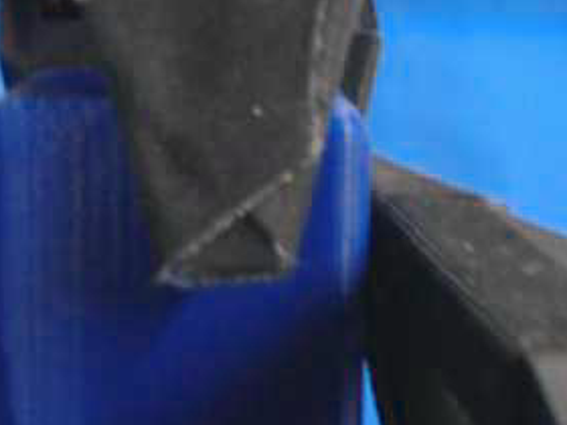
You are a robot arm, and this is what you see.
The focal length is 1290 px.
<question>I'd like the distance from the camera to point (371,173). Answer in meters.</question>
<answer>0.143 meters.</answer>
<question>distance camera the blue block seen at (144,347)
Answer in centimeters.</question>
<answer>The depth is 14.2 centimeters.</answer>
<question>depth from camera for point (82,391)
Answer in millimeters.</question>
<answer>Roughly 143 millimeters from the viewpoint.</answer>
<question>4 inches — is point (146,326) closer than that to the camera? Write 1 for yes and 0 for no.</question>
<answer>0</answer>
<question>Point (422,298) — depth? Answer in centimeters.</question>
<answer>About 11.9 centimeters from the camera.</answer>
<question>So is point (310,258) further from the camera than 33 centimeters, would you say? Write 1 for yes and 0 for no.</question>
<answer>0</answer>
